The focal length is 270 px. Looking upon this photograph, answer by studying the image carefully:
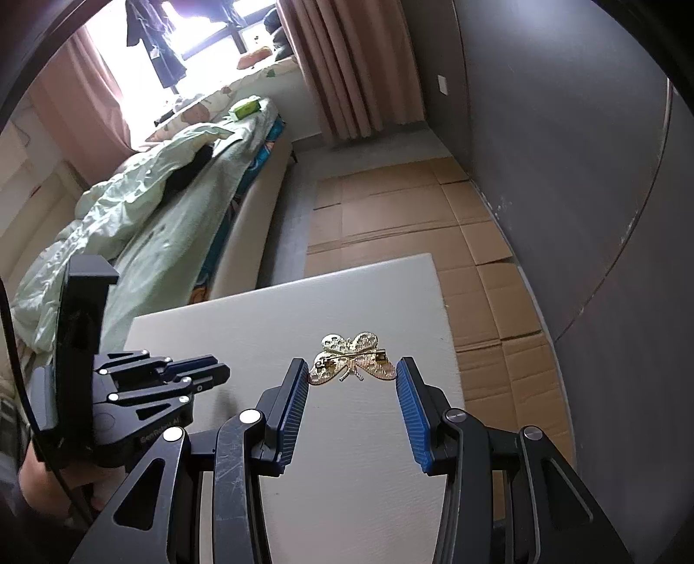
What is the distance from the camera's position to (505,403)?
19.87 inches

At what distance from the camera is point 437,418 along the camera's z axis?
0.244 ft

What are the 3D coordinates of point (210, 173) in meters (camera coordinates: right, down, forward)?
(-0.403, -0.360, 0.635)

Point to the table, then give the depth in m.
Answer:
(269, 316), 0.253 m

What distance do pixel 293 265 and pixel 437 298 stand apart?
0.798m

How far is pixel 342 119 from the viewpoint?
49.12 inches

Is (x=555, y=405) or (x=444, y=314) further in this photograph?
(x=555, y=405)

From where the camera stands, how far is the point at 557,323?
1.675 ft

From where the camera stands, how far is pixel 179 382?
16.3cm

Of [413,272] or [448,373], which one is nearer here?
[448,373]

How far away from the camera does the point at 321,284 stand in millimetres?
254

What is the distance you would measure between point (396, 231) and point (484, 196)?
1.235ft

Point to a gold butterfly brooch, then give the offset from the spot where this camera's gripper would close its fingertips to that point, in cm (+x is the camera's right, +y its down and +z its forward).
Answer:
(351, 355), offset (0.0, -0.9, 0.0)

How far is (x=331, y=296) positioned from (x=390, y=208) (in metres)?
0.832

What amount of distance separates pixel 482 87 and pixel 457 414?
2.938ft

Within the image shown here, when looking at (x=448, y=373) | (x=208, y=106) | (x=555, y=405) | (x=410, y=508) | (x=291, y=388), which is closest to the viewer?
(x=291, y=388)

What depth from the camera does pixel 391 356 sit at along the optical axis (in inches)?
7.68

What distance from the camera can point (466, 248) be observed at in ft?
2.550

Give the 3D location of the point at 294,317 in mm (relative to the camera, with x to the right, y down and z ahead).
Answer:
(-51, 17, 243)
